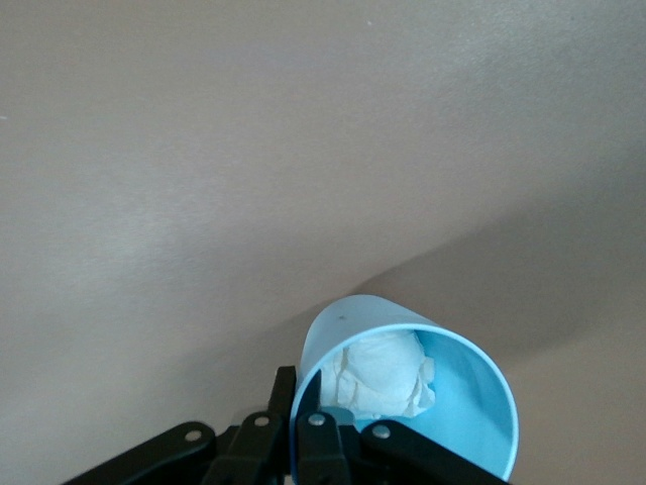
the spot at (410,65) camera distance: 18.4 centimetres
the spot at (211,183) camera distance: 20.7 centimetres
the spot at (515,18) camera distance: 17.5 centimetres
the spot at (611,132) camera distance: 18.1 centimetres
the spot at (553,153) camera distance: 18.5 centimetres
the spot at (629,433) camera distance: 21.3 centimetres
